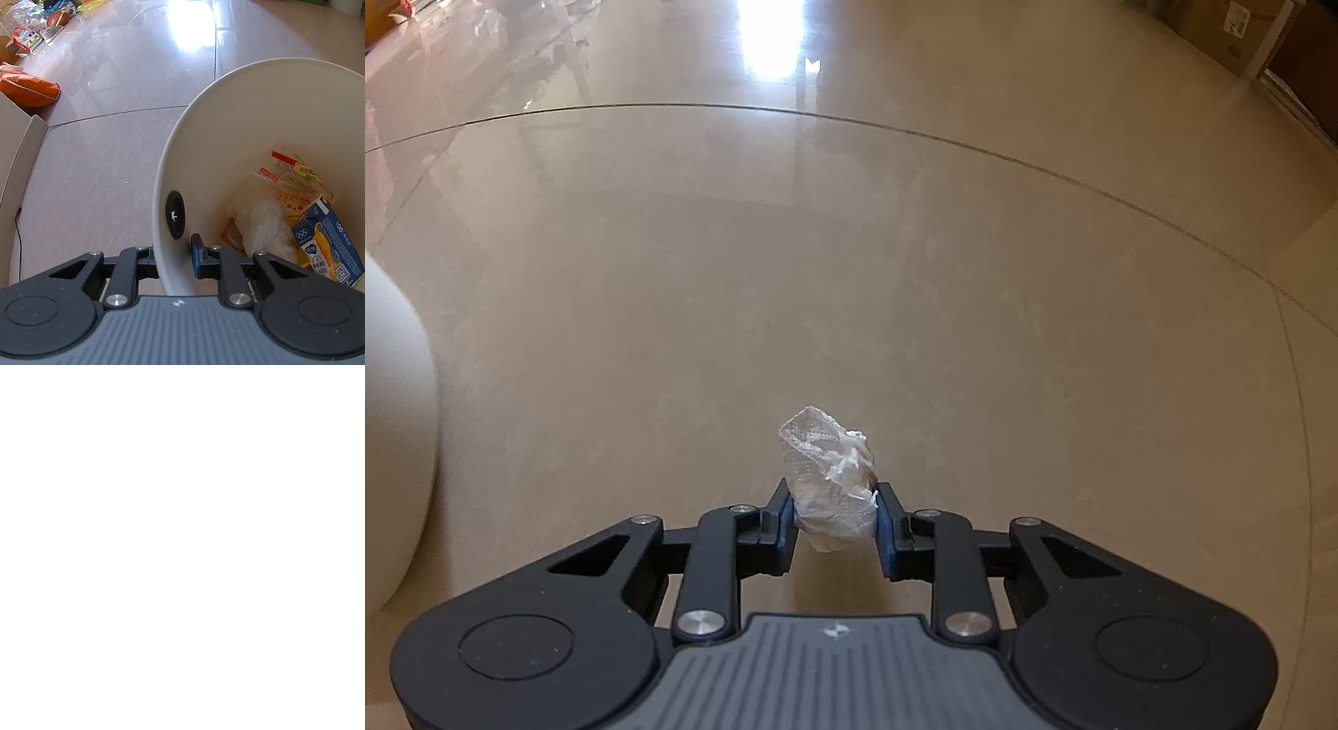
* **foreground pick, the orange bag at (29, 89) vs the blue drink carton at (326, 244):** The blue drink carton.
* **foreground pick, the black round disc at (175, 214) vs the white trash bin at (265, 83):** The black round disc.
* **foreground pick, pixel (271, 23) vs pixel (142, 128):** Pixel (142, 128).
